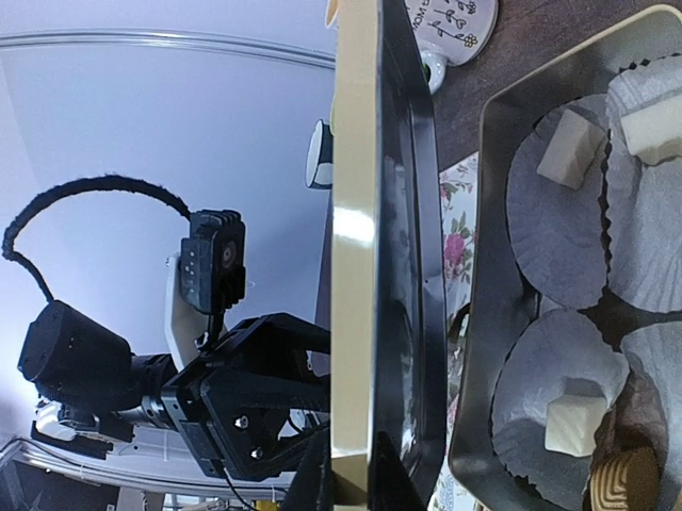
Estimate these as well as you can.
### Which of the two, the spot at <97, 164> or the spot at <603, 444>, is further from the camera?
Depth comparison of the spot at <97, 164> and the spot at <603, 444>: the farther is the spot at <97, 164>.

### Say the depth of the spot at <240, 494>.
Seen from the camera, the spot at <240, 494> lies at a depth of 69.8 cm.

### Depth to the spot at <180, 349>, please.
Seen from the camera, the spot at <180, 349> lies at a depth of 18.7 cm.

